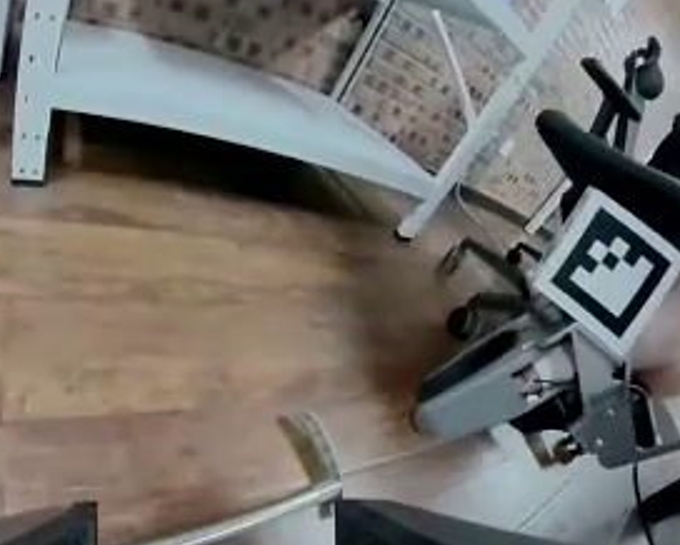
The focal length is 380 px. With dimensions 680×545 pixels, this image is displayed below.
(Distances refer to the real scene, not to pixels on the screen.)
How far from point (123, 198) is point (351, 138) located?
0.548 m

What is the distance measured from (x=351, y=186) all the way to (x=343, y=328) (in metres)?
0.746

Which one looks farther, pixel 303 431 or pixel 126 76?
pixel 126 76

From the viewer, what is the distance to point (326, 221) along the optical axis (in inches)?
36.62

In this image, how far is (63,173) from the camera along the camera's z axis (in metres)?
0.540

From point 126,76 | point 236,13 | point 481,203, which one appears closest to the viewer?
point 126,76

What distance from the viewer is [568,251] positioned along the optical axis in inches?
8.25

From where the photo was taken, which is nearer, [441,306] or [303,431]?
[303,431]

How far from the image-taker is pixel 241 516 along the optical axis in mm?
293

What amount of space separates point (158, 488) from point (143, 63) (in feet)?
2.456

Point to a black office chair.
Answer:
(673,146)

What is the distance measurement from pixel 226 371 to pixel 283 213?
48.6 cm

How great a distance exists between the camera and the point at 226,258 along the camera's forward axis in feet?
1.953

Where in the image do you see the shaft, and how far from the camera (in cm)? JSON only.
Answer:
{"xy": [193, 541], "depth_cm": 24.8}

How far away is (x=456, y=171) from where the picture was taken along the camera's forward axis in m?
1.040

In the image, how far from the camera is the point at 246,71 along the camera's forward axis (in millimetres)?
1044

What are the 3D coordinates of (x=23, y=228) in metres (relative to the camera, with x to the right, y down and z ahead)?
(-0.419, -0.075, 0.398)

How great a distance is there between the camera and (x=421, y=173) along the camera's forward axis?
101.0cm

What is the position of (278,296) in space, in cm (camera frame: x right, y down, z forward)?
(-9.5, 3.7, 59.3)
